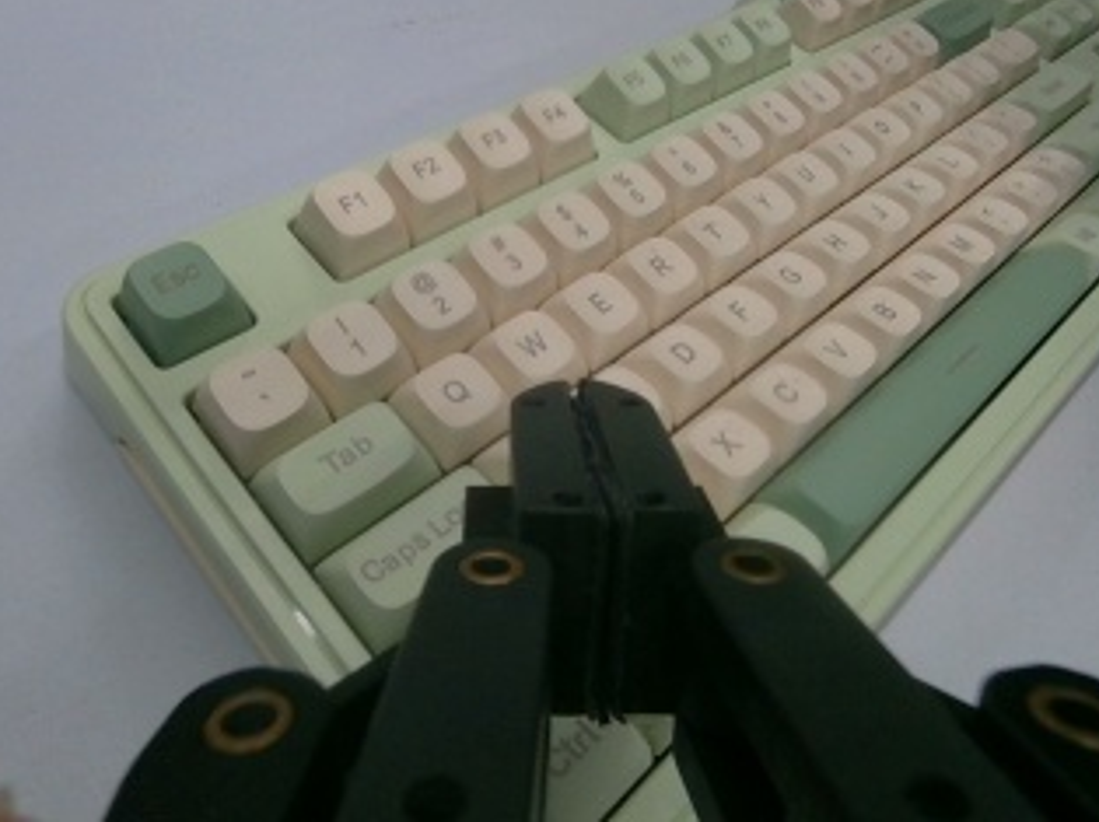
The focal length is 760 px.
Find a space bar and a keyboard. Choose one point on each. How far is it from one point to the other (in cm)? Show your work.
Space bar: pixel (824, 498), depth ≈ 13.6 cm
Keyboard: pixel (831, 222), depth ≈ 18.1 cm
Offset in the image plane ≈ 6.4 cm
Depth offset = 18.1 - 13.6 = 4.5 cm
Straight-line distance = √(offset in the image plane² + depth offset²) = √(6.4² + 4.5²) = 7.8 cm
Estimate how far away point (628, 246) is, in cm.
17.0
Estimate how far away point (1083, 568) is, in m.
0.17
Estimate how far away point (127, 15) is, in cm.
24.9
